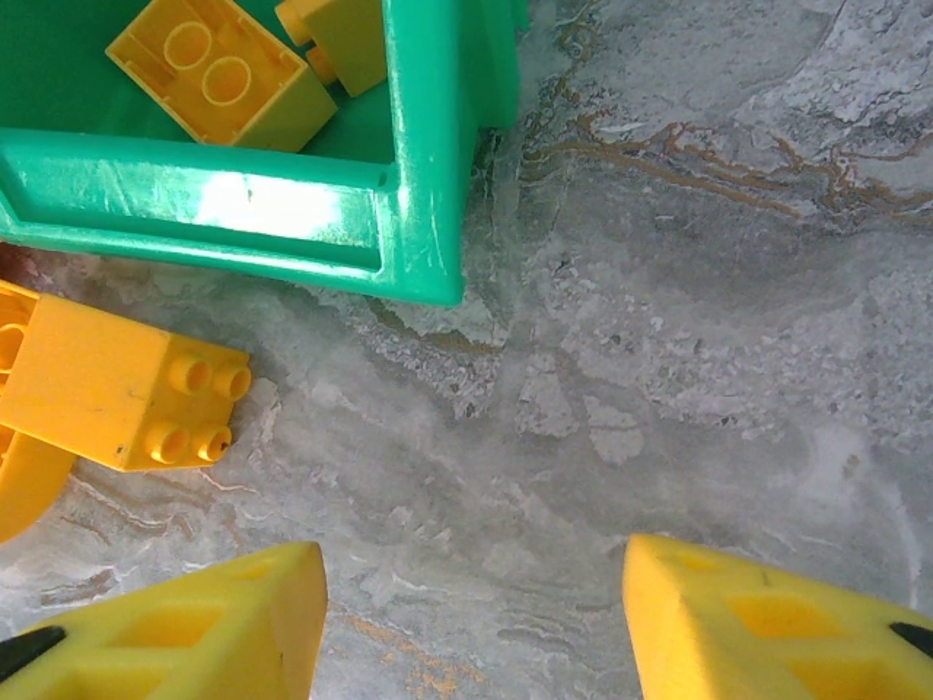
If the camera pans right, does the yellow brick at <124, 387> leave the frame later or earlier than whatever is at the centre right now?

earlier

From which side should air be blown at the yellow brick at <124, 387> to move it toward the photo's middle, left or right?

left

